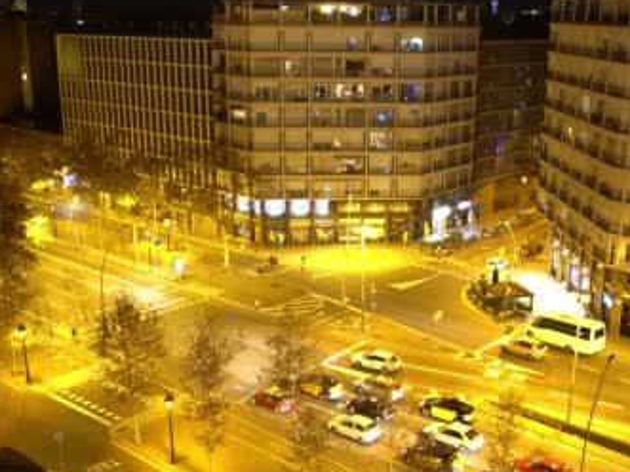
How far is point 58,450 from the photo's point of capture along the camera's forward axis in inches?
2019

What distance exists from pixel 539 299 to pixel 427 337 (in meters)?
14.8

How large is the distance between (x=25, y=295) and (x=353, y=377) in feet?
85.5

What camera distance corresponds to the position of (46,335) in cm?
6913

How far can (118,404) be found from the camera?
5720 centimetres

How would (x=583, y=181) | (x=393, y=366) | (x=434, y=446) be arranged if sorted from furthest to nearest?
(x=583, y=181), (x=393, y=366), (x=434, y=446)

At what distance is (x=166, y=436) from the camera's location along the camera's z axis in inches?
2060

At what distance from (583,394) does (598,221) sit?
18.7 metres

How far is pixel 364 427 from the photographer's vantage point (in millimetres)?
51205

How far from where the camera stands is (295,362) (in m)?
57.0

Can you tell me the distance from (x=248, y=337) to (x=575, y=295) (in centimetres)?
3166

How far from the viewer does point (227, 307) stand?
250ft

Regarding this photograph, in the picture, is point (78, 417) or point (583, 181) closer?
point (78, 417)

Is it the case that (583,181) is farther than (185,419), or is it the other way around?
(583,181)

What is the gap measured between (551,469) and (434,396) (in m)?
11.9

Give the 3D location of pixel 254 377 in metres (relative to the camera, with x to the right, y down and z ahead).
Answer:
(-4.46, 10.47, 61.09)

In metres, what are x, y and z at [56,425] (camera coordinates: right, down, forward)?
(-16.81, 12.36, 54.57)

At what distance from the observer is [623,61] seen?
6627 centimetres

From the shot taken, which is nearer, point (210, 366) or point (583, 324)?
point (210, 366)

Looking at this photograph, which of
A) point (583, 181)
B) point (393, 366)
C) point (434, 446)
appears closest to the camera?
point (434, 446)

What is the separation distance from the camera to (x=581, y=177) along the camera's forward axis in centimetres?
7496

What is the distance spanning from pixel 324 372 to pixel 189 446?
46.7ft

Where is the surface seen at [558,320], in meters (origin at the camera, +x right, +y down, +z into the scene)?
(19.39, 6.74, 64.78)
